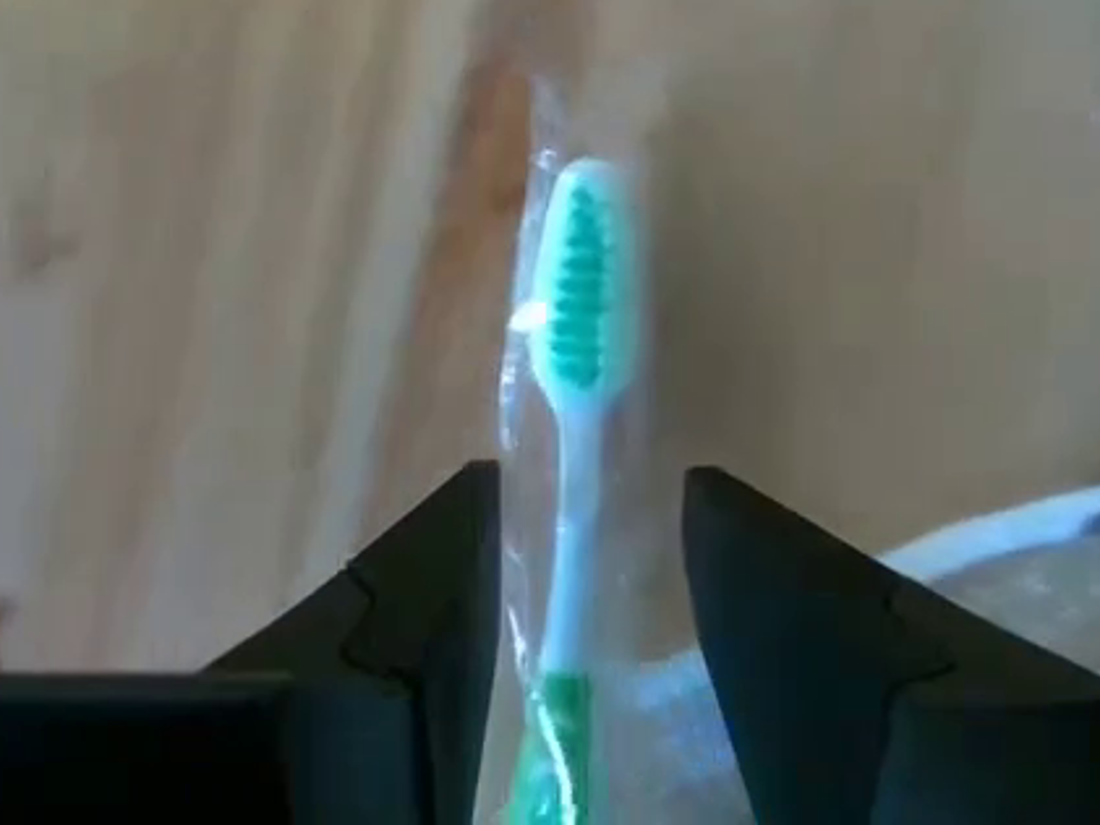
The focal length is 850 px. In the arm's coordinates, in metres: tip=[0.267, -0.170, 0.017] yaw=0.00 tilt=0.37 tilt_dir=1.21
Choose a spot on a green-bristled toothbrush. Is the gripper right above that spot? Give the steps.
Green-bristled toothbrush: pixel (568, 450)
Going straight down, the gripper lands at: (573, 498)
Offset right in the image ≈ -0.001 m
Offset up in the image ≈ 0.007 m
Image right, in the arm's axes = (cos(yaw), sin(yaw)) = (cos(0.00), sin(0.00)) = (1.000, 0.000)
Image up, in the arm's axes = (-sin(yaw), cos(yaw)) = (0.000, 1.000)
Move = offset right × image right + offset up × image up = -0.001 × (1.000, 0.000) + 0.007 × (0.000, 1.000) = (-0.001, 0.007) m
New position = tip + move = (0.267, -0.170) + (-0.001, 0.007) = (0.266, -0.163) m
Distance to move = √((-0.001)² + 0.007²) = 0.007 m
Lined up (within 0.02 m)? 0.007 < 0.02, so yes
